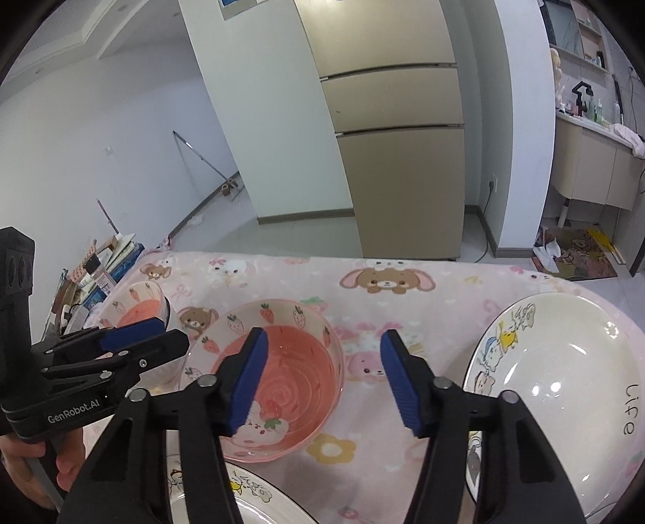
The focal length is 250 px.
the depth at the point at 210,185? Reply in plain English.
Approximately 2877 mm.
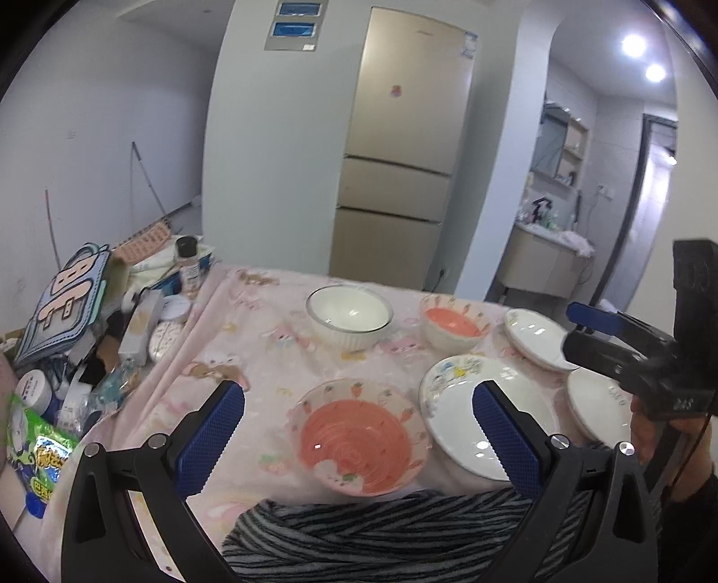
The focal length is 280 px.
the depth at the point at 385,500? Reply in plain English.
Approximately 210 mm.
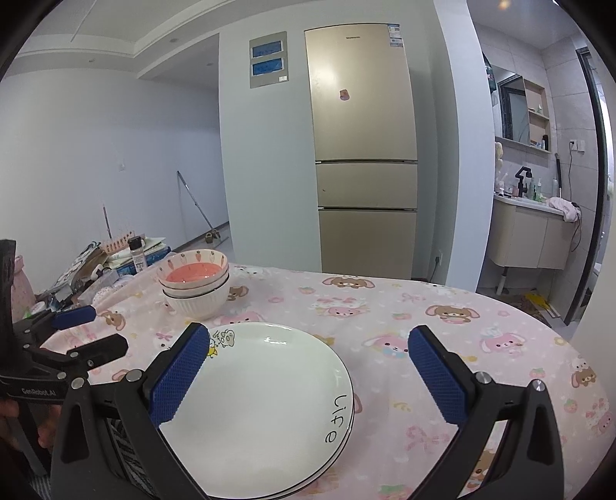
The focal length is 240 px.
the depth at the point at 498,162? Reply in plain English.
Approximately 926 mm.
